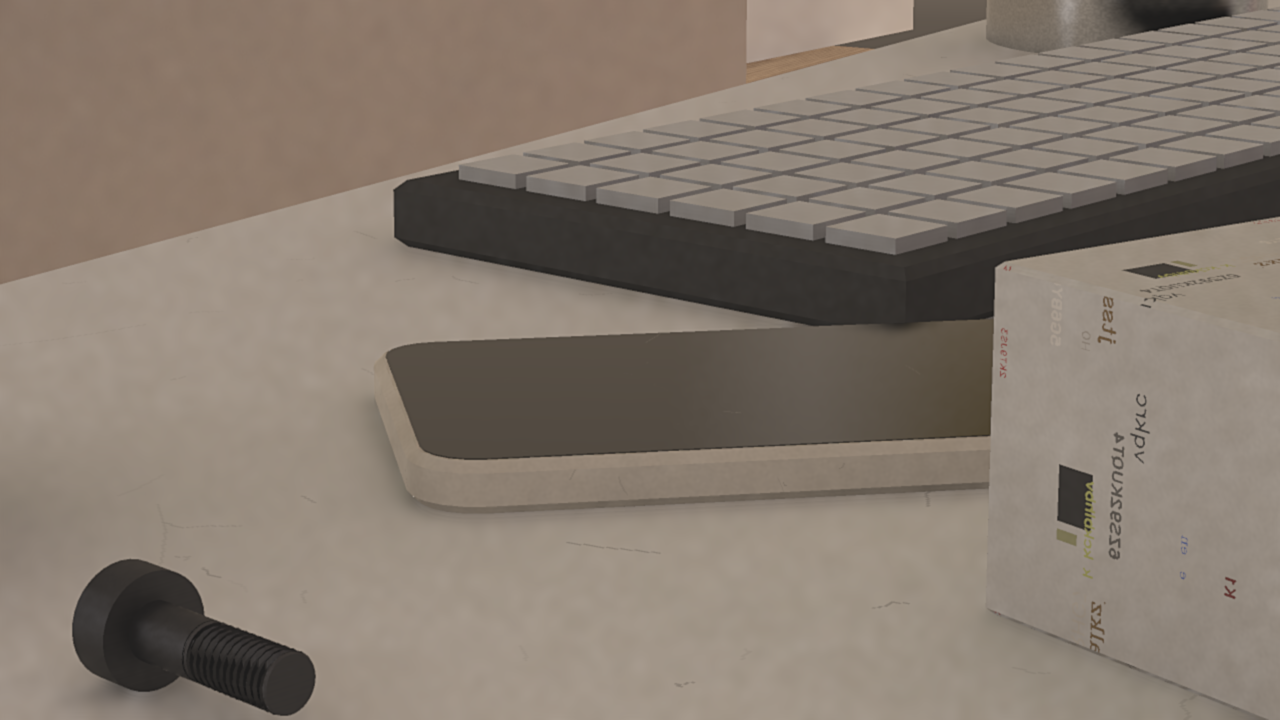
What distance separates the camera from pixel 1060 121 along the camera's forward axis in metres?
0.67

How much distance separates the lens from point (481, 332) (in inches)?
21.69

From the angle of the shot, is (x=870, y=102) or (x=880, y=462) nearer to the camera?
(x=880, y=462)

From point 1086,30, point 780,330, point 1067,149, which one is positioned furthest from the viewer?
point 1086,30

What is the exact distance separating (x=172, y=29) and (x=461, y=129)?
190 millimetres

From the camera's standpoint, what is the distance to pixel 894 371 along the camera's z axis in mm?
490

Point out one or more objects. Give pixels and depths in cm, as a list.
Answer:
- bolt (174, 639): 36.0 cm

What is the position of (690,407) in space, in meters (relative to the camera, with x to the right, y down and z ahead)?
(0.008, 0.007, 0.468)

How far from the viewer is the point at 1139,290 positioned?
0.37 m

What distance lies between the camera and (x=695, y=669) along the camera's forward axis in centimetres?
37.8

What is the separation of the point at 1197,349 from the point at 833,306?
192 millimetres

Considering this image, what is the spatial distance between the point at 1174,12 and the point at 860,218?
1.099ft

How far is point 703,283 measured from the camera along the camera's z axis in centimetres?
56.9

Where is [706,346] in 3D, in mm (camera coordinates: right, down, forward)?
(11, -2, 506)

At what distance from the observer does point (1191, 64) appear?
29.67 inches

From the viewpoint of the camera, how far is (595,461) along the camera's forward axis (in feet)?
1.45

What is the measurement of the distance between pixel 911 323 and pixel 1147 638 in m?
0.15

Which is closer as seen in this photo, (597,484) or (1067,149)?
(597,484)
